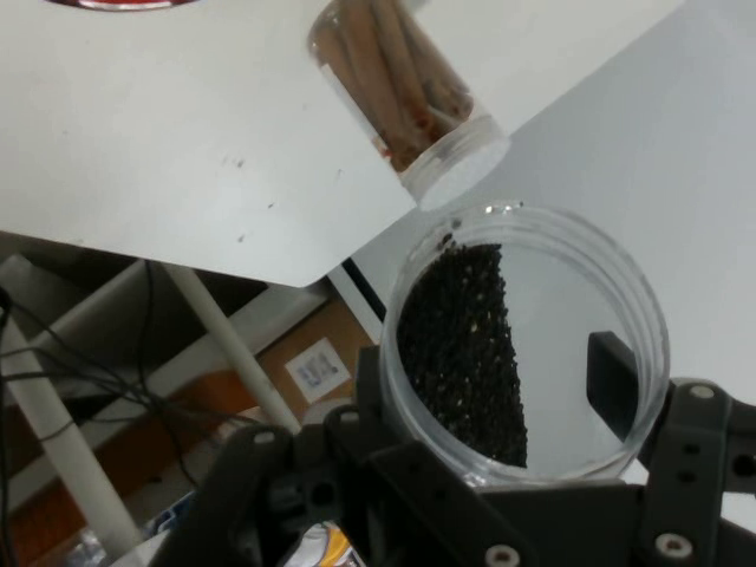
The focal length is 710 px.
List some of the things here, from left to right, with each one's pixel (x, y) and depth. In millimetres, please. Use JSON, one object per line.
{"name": "brown cardboard box", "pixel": [334, 323], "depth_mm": 1431}
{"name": "jar of cinnamon sticks", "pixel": [416, 110], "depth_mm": 388}

